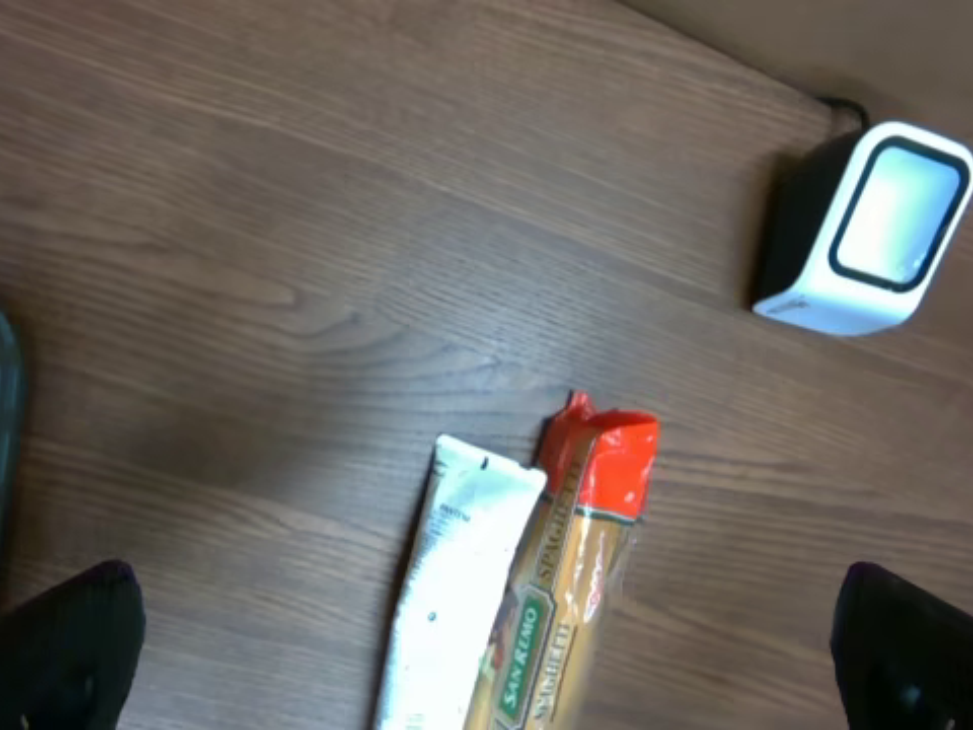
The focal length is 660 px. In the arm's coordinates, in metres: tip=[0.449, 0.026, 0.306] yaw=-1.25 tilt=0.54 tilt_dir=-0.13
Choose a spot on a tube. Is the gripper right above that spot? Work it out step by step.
Tube: at (481, 493)
Spot straight below the gripper: (345, 432)
Gap right in the picture ≈ 0.076 m
Gap up in the picture ≈ -0.032 m
Picture right, in the arm's axes = (cos(yaw), sin(yaw)) = (cos(-1.25), sin(-1.25)) = (0.315, -0.949)
Picture up, in the arm's axes = (-sin(yaw), cos(yaw)) = (0.949, 0.315)
Move = gap right · picture right + gap up · picture up = 0.076 · (0.315, -0.949) + (-0.032) · (0.949, 0.315) = (-0.006, -0.082) m
Target = tip + move = (0.449, 0.026) + (-0.006, -0.082) = (0.443, -0.056) m
Distance to move = √((-0.006)² + (-0.082)²) = 0.082 m
Lined up (within 0.02 m)? 0.082 ≥ 0.02, so no
